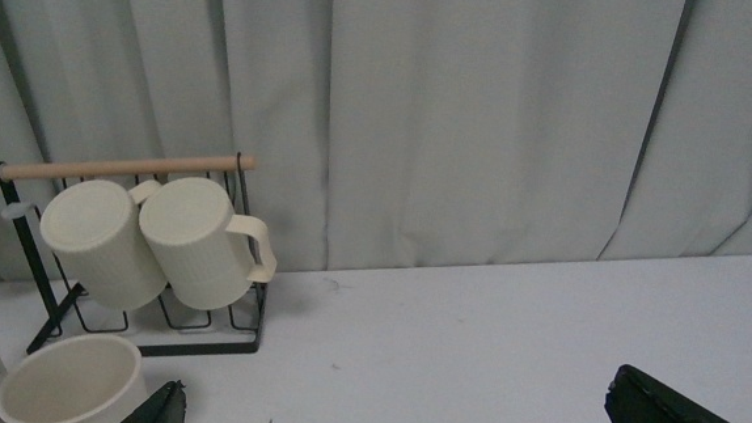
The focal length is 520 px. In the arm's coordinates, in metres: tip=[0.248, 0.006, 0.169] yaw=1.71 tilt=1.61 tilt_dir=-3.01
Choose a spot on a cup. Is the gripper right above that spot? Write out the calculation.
Cup: at (64, 394)
Where the gripper would land: below the image
Error right in the image ≈ -0.225 m
Error up in the image ≈ 0.234 m
Image right, in the arm's axes = (cos(yaw), sin(yaw)) = (cos(1.71), sin(1.71)) = (-0.139, 0.990)
Image up, in the arm's axes = (-sin(yaw), cos(yaw)) = (-0.990, -0.139)
Move = error right × image right + error up × image up = -0.225 × (-0.139, 0.990) + 0.234 × (-0.990, -0.139) = (-0.200, -0.255) m
Target = tip + move = (0.248, 0.006) + (-0.200, -0.255) = (0.048, -0.249) m
Distance to move = √((-0.200)² + (-0.255)²) = 0.324 m
Lined up (within 0.02 m)? 0.324 ≥ 0.02, so no
